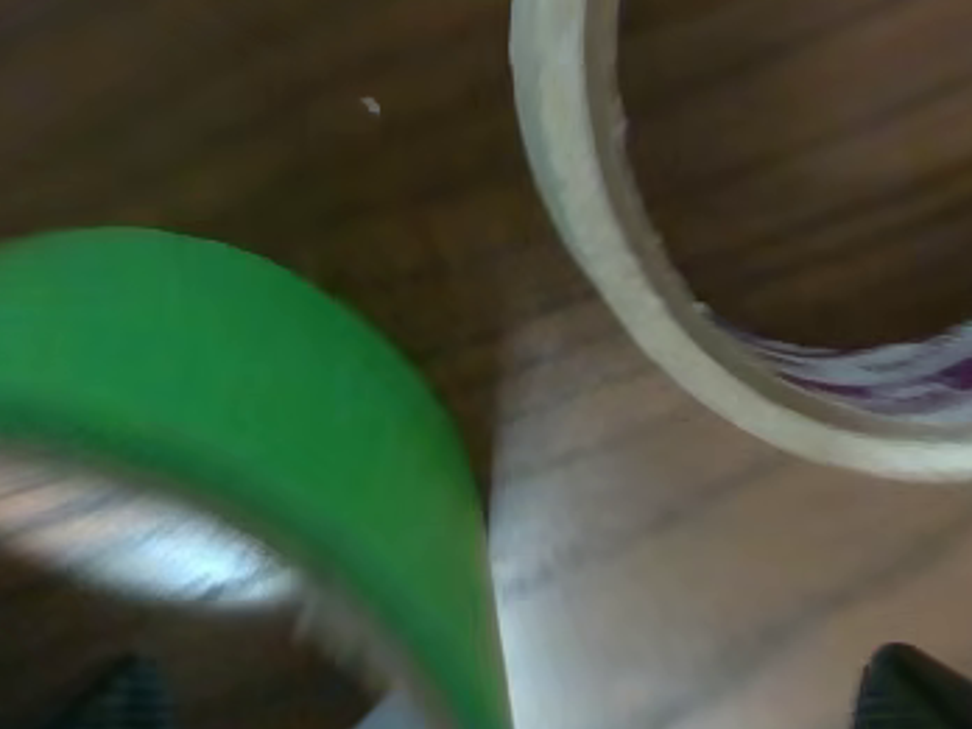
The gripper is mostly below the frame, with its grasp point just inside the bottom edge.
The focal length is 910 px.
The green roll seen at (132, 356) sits 2 inches from the gripper's fingertips.
